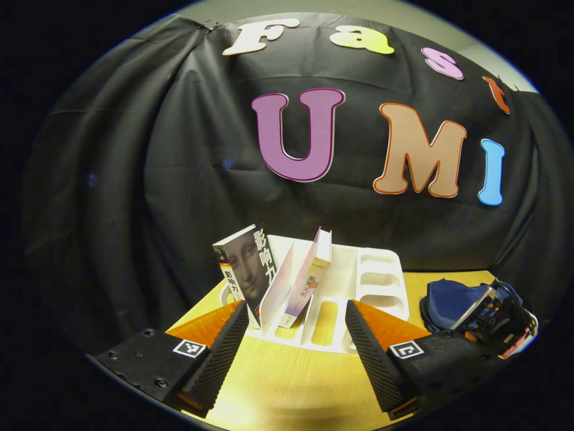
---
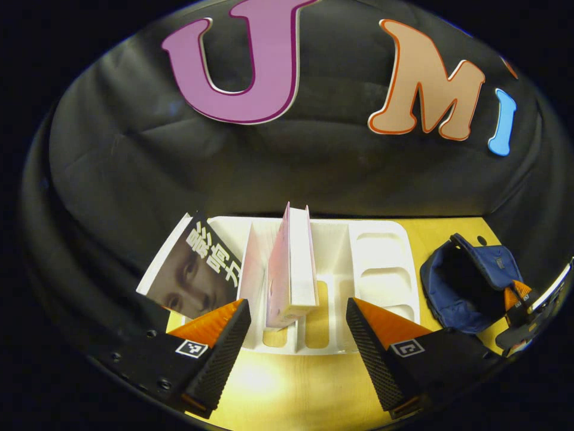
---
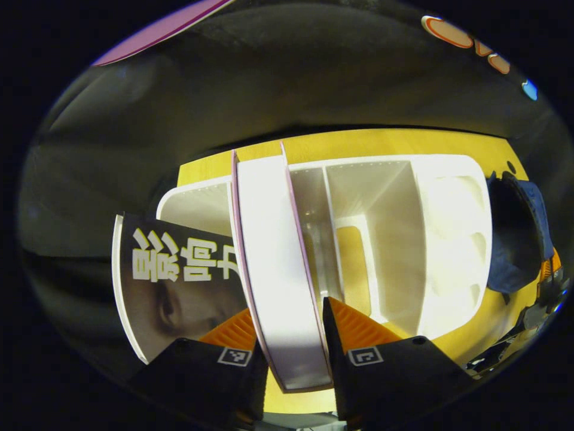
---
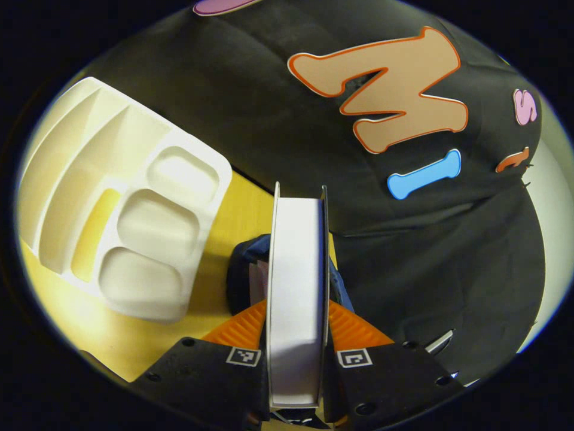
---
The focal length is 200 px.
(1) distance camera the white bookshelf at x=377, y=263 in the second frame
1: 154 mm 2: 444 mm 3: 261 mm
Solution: 3
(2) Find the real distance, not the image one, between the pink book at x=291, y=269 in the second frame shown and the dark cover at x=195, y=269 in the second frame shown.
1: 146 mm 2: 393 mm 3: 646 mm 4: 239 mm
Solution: 1
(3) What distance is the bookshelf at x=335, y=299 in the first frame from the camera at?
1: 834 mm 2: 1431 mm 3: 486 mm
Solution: 3
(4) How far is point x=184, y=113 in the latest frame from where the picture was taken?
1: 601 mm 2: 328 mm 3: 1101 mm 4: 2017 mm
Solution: 2
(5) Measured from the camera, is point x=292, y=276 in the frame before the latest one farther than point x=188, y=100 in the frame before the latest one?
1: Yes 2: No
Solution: 2
